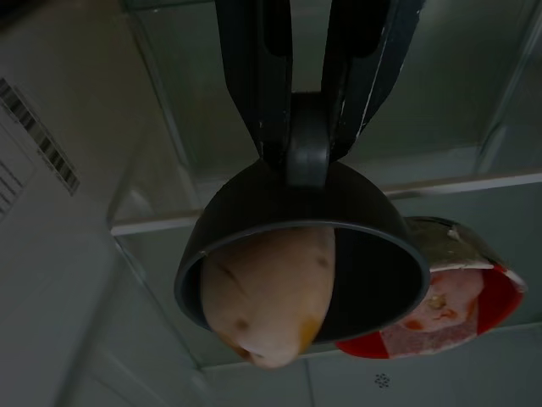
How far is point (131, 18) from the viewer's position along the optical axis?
1.066 feet

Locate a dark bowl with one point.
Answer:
[373,255]

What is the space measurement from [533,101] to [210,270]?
0.451m

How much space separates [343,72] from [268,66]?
0.015 m

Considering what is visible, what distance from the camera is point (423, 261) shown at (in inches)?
4.05

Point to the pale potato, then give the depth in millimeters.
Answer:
(267, 302), 101 millimeters

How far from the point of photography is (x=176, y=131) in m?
0.418

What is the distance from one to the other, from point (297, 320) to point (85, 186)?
18.1cm

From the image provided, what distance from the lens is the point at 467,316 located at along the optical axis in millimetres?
247

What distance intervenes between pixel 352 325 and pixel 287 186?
8.8 centimetres

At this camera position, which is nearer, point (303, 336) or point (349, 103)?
point (349, 103)

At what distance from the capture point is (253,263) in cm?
10.3

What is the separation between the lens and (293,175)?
82mm

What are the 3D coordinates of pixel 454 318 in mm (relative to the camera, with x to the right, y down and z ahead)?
(138, 81, 249)

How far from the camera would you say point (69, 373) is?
0.183 metres

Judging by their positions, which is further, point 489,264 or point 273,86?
point 489,264

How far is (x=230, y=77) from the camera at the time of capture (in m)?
0.070

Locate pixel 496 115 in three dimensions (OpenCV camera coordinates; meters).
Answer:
(0.297, -0.123, 0.436)

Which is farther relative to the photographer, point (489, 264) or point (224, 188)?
point (489, 264)
